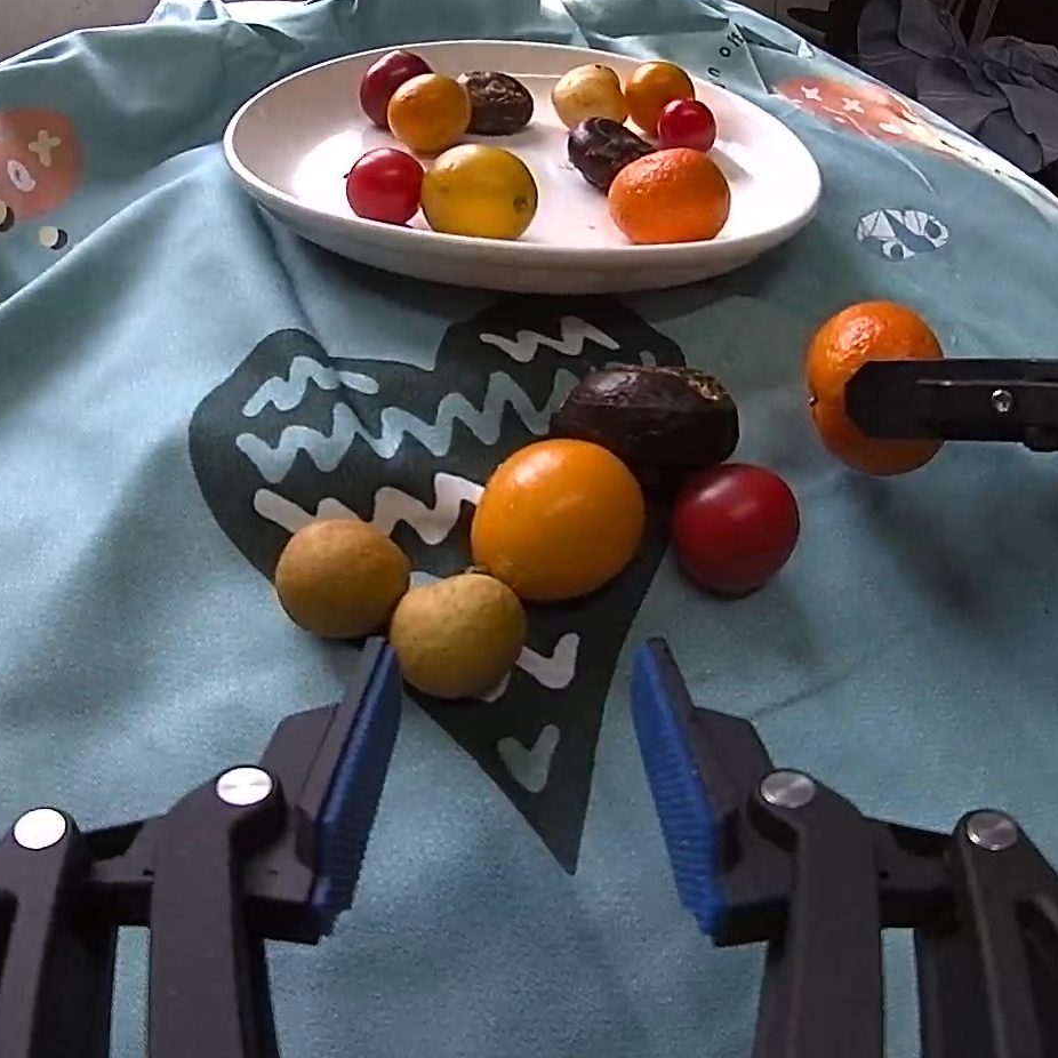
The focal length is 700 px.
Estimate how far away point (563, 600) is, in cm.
16.4
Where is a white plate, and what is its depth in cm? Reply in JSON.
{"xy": [299, 135], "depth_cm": 29.1}
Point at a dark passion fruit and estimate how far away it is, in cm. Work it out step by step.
Location: (668, 424)
Endpoints: (583, 379), (728, 456)
Size in the image = sqrt((728 - 583)^2 + (456 - 379)^2) = 164 px
Physical size: about 4.0 cm
Depth = focal length * physical size / size in the image = 700 * 4.0 / 164 = 17.1 cm
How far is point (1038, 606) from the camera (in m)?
0.17
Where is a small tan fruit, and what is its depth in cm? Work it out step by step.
Location: (338, 578)
Endpoints: (306, 629), (372, 528)
Size in the image = sqrt((372 - 306)^2 + (629 - 528)^2) = 121 px
Physical size: about 2.6 cm
Depth = focal length * physical size / size in the image = 700 * 2.6 / 121 = 15.0 cm
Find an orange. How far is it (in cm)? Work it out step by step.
Location: (560, 517)
Endpoints: (493, 472), (624, 568)
Size in the image = sqrt((624 - 493)^2 + (568 - 472)^2) = 162 px
Physical size: about 3.6 cm
Depth = focal length * physical size / size in the image = 700 * 3.6 / 162 = 15.6 cm
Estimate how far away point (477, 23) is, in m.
0.39
